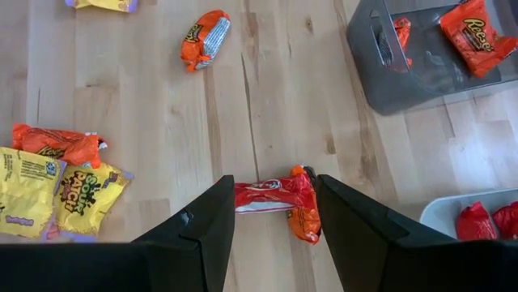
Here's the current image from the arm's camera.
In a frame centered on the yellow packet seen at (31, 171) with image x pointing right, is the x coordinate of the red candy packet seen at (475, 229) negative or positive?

Positive

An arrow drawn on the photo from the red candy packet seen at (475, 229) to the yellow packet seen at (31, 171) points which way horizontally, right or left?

Left

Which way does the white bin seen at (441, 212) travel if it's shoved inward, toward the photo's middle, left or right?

Left

